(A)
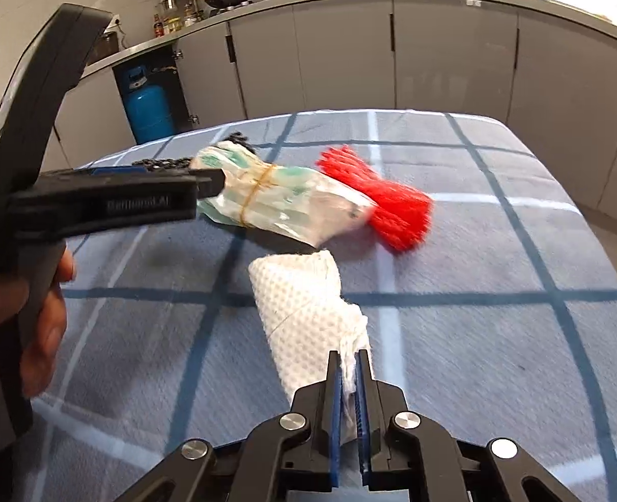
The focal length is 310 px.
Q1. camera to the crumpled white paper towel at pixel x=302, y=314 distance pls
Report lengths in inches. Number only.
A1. 5.5

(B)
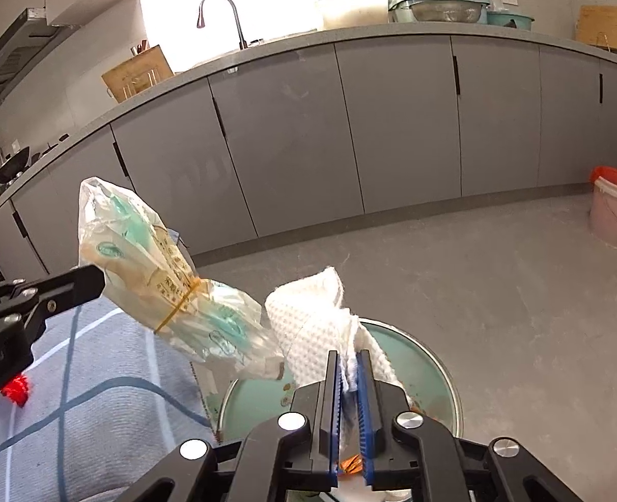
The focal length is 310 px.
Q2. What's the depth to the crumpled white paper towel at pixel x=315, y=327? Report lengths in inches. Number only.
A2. 5.5

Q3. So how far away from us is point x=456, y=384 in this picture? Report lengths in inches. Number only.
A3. 24.1

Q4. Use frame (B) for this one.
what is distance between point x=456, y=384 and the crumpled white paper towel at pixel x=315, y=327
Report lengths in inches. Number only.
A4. 25.0

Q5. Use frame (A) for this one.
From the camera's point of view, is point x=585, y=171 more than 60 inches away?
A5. Nope.

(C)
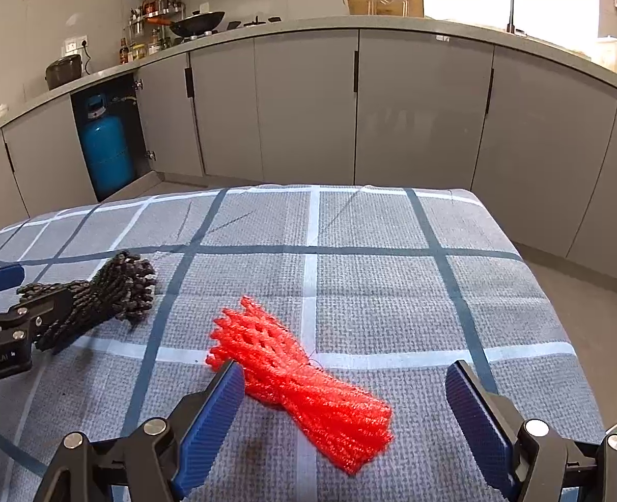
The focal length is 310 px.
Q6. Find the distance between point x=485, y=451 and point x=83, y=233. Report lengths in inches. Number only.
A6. 16.9

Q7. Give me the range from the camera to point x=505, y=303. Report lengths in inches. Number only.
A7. 7.7

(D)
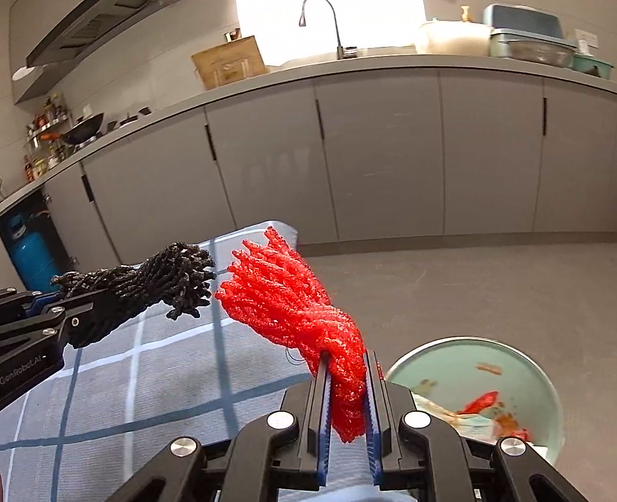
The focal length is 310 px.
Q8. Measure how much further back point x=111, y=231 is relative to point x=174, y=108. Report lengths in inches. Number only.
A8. 14.8

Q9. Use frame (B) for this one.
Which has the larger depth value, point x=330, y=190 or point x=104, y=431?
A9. point x=330, y=190

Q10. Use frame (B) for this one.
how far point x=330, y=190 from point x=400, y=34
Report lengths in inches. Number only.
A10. 24.8

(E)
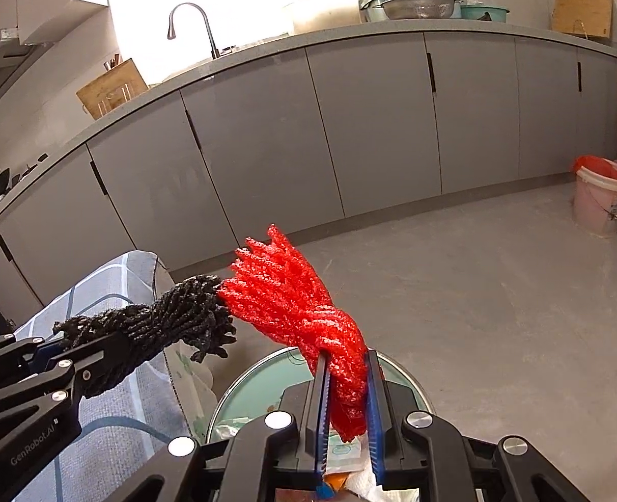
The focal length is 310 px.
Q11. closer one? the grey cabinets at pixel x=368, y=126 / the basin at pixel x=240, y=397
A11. basin

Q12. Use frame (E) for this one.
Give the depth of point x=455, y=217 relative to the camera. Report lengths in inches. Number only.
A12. 45.4

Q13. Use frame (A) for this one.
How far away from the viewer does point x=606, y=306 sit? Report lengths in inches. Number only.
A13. 5.1

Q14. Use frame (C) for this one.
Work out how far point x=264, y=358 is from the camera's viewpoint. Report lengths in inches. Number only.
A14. 5.8

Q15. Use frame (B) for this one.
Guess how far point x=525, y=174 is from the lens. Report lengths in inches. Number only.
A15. 42.5

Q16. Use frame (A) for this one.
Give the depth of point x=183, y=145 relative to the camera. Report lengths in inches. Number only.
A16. 16.4

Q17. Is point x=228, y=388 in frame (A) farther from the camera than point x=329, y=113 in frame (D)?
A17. Nope.

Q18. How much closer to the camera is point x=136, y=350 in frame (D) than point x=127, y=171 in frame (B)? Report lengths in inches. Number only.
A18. 29.6

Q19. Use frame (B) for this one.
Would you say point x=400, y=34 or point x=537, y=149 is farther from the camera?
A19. point x=537, y=149

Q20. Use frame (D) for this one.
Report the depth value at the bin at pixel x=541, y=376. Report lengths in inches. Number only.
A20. 10.1

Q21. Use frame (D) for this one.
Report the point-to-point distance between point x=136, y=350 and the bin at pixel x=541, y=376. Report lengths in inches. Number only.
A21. 18.1

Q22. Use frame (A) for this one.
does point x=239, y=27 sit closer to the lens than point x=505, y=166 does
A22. Nope.

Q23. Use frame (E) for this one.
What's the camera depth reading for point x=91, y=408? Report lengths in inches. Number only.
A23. 7.8

